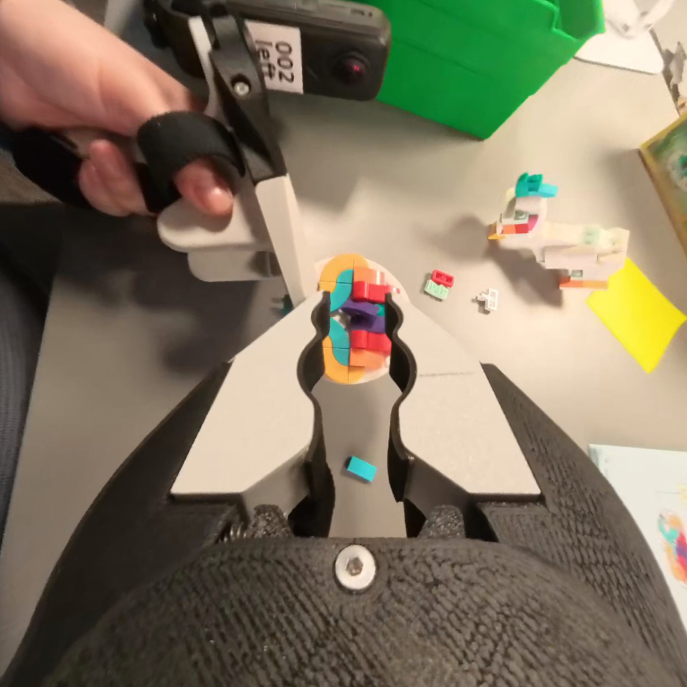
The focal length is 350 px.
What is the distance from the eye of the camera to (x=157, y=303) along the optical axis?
19.7 centimetres

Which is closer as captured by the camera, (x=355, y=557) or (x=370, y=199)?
(x=355, y=557)

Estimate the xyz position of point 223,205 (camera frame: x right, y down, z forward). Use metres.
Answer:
(-0.050, -0.058, 0.145)

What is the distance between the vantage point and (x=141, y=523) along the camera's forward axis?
63mm

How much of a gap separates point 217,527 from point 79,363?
16.5cm

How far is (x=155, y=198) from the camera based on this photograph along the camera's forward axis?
0.151 meters

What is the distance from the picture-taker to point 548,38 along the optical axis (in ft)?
0.662

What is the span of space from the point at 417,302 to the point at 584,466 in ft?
0.585

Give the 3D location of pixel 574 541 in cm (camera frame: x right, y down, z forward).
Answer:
(3.8, 3.2, 5.7)

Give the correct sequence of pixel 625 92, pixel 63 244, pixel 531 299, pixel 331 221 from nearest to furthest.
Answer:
pixel 63 244 → pixel 331 221 → pixel 531 299 → pixel 625 92

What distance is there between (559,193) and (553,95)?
0.398 feet

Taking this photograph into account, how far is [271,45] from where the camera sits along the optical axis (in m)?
0.182

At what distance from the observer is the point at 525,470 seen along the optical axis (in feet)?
0.220

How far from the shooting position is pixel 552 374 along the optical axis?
9.81 inches

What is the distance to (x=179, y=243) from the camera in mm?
147

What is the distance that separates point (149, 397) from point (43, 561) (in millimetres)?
77

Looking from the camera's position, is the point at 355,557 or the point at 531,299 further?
the point at 531,299

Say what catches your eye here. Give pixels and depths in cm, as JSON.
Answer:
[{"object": "yellow sheet", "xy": [636, 316], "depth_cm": 28.4}, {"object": "flat round lego assembly", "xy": [348, 360], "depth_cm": 16.4}, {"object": "grey table", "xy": [169, 360], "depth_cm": 19.2}, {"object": "white built model", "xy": [563, 244], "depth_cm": 24.0}, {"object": "teal brick", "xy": [361, 469], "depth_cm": 19.8}]
